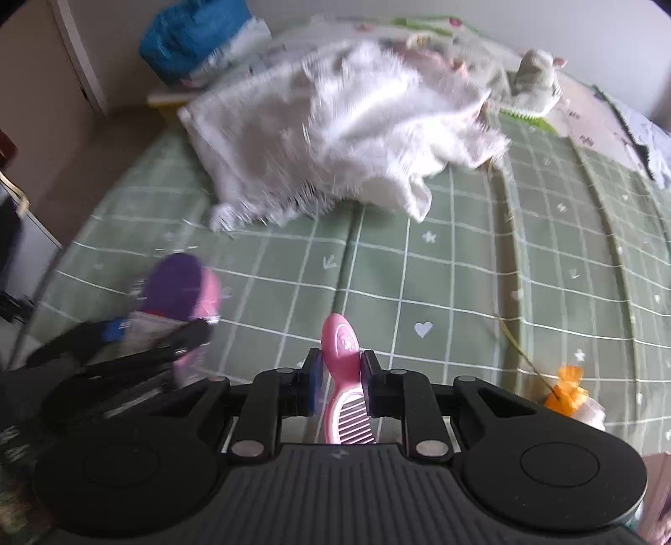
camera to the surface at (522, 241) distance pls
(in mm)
310 millimeters
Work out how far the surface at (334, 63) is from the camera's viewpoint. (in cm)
35.3 centimeters
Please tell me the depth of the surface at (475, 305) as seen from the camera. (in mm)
277 millimeters
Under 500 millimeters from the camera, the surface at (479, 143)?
Yes
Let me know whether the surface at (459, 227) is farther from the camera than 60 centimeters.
No
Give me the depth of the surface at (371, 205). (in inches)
13.0 inches
